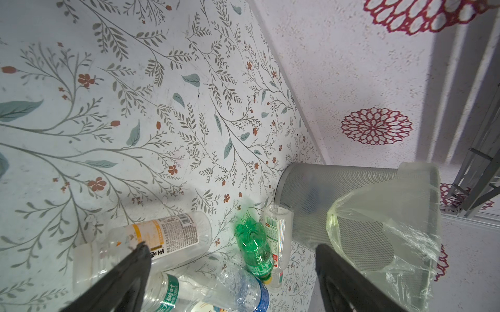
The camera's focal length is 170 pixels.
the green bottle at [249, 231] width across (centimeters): 5.4
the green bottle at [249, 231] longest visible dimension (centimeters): 15.8
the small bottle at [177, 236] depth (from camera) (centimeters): 21.9
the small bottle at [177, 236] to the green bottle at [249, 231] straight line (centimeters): 16.4
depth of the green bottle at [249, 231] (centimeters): 34.2
